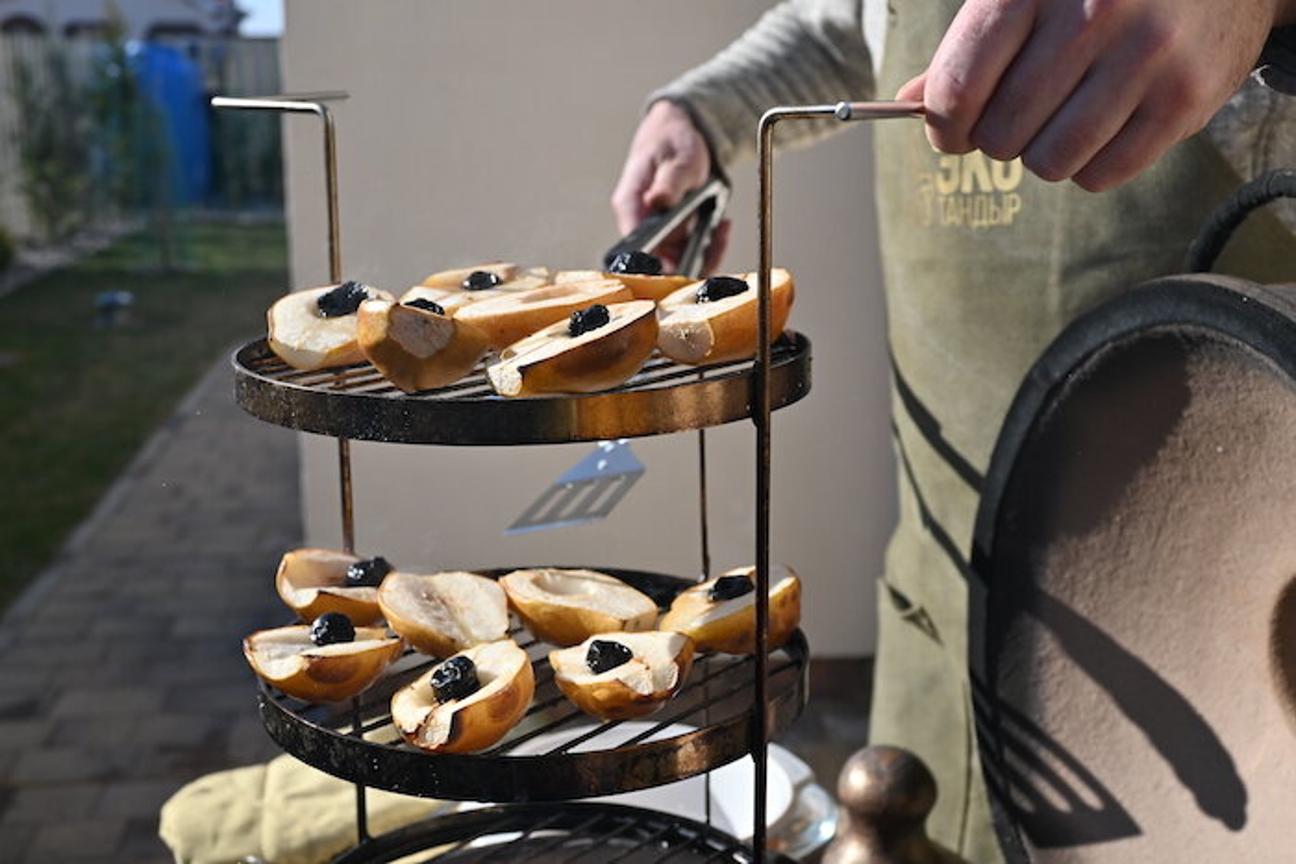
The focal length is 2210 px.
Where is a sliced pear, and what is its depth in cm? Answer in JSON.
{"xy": [537, 308], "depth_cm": 115.3}
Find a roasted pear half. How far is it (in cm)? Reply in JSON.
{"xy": [578, 352], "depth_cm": 107.3}
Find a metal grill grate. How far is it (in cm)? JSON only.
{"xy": [506, 415], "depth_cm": 105.3}
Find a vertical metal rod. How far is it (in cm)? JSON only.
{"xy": [334, 276], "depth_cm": 134.2}
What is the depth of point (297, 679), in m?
1.16
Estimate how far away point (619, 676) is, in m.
1.13
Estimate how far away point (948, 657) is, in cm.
160.1
